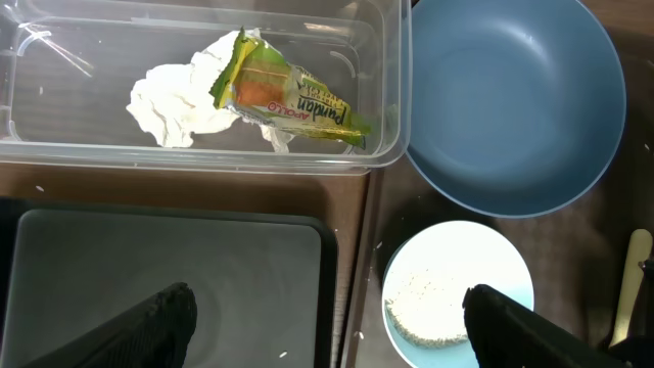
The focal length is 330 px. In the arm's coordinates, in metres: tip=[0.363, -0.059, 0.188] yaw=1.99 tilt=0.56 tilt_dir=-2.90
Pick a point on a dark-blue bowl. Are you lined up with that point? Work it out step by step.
Dark-blue bowl: pixel (518, 107)
Where the gripper would land: (303, 243)
Gap right in the image ≈ 0.202 m
Gap up in the image ≈ 0.127 m
Image right, in the arm's axes = (cos(yaw), sin(yaw)) = (cos(1.99), sin(1.99)) = (-0.407, 0.913)
Image up, in the arm's axes = (-sin(yaw), cos(yaw)) = (-0.913, -0.407)
Move = gap right × image right + gap up × image up = 0.202 × (-0.407, 0.913) + 0.127 × (-0.913, -0.407) = (-0.198, 0.133) m
Goal = tip + move = (0.363, -0.059) + (-0.198, 0.133) = (0.165, 0.074) m
Length of the move = √((-0.198)² + 0.133²) = 0.239 m
Lined up (within 0.02 m)? 0.239 ≥ 0.02, so no
